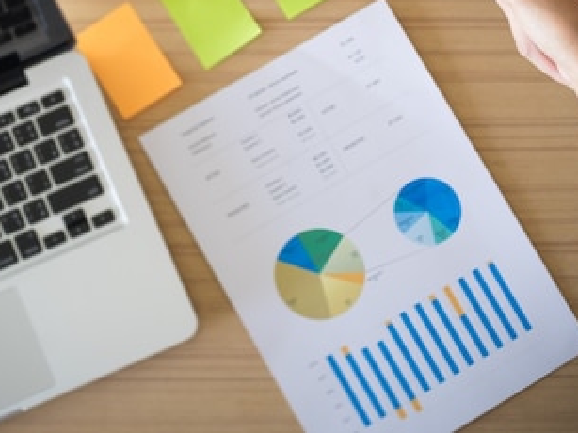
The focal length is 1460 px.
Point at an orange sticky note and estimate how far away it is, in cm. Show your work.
Location: (128, 61)
Endpoints: (102, 19), (153, 102)
Apparent size = sqrt((153 - 102)^2 + (102 - 19)^2) = 97 px
Actual size: about 7.3 cm
Depth = focal length * actual size / apparent size = 1460 * 7.3 / 97 = 109.9 cm
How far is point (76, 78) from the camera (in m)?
1.059
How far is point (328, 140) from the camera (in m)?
1.080
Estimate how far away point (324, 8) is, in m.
1.105
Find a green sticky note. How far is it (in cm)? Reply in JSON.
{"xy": [208, 10], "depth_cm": 110.3}
